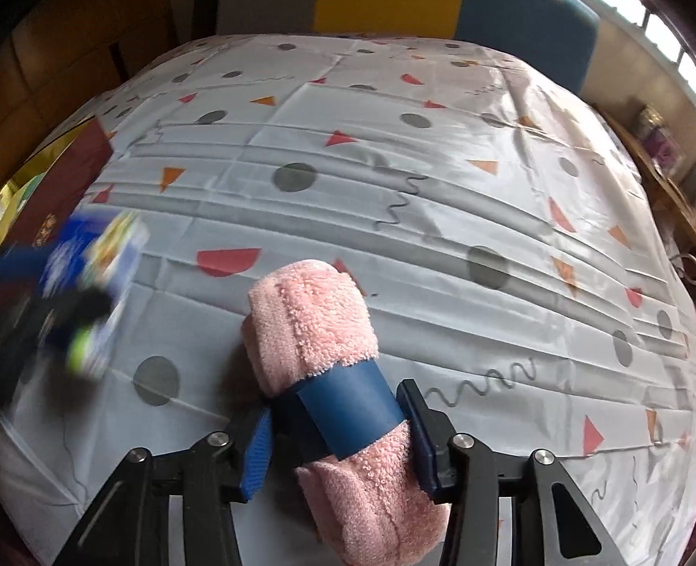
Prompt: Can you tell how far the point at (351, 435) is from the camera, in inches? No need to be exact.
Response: 3 in from the camera.

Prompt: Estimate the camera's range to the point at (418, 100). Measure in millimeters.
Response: The point at (418, 100) sits about 262 mm away.

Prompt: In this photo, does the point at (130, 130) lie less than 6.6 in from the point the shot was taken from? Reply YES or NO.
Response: NO.

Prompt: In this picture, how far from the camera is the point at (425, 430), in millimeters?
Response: Around 78 mm.

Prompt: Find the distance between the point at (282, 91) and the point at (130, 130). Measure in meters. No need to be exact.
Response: Roughly 0.19 m in a straight line.

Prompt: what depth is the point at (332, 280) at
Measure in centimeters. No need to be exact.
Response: It's roughly 11 cm from the lens.

